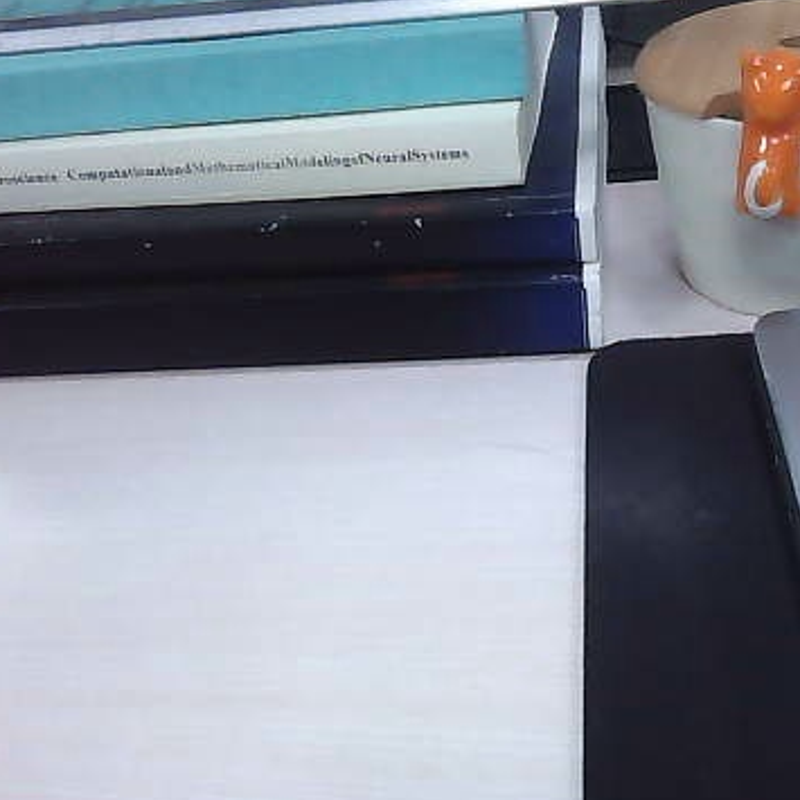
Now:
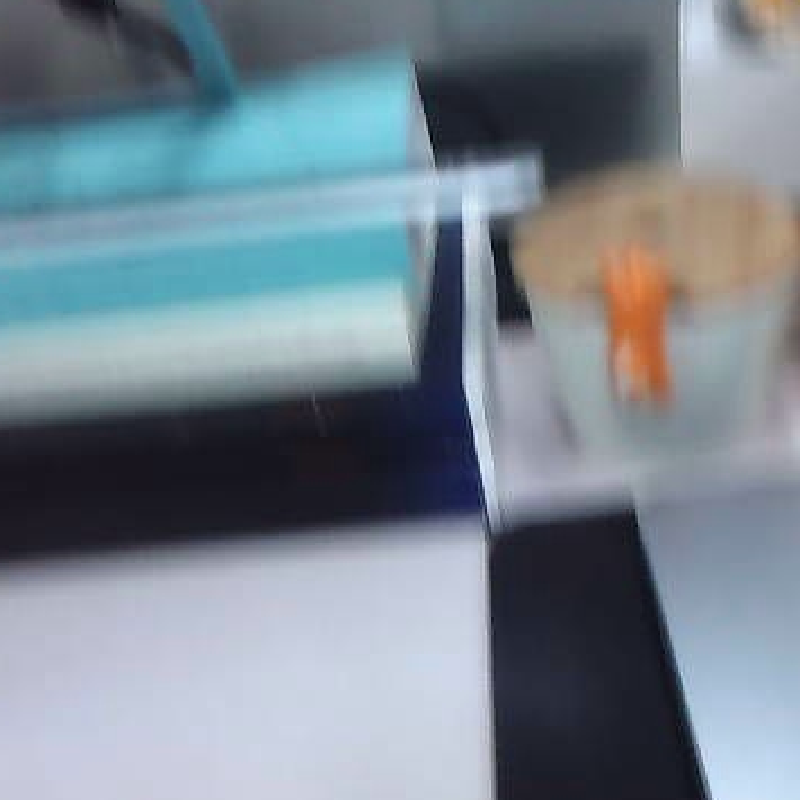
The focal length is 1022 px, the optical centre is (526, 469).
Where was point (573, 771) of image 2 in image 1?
[672, 595]
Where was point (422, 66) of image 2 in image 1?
out of view
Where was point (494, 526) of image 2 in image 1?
[596, 363]
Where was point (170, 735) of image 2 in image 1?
[248, 536]
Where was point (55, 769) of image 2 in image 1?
[131, 559]
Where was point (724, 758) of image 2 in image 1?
out of view
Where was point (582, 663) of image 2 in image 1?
[686, 494]
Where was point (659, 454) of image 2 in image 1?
[779, 300]
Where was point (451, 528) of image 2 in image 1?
[550, 364]
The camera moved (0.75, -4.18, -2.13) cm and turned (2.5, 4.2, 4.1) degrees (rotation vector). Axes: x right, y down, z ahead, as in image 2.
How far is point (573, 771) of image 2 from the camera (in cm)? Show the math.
Match in image 1: (672, 595)
Lens distortion: small
Corrected for the turn = (672, 595) rotated by (-2.5, -4.2, -4.1) degrees = (607, 631)
Shift in y = 631 − 771 = -140 px
Pixels from centre = 631 − 469 = 162 px
Depth = (focal length × move down − pixels from centre × move ahead) ÷ shift = (1022 × (-4.18) − 162 × (-2.13)) ÷ (-140) = (-4271.96 − (-345.06)) ÷ (-140) = -3926.9 ÷ (-140) = 28.0 cm
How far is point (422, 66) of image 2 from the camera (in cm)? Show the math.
Match in image 1: out of view, so can't triangulate
Depth by eye ≈ 55.8 cm
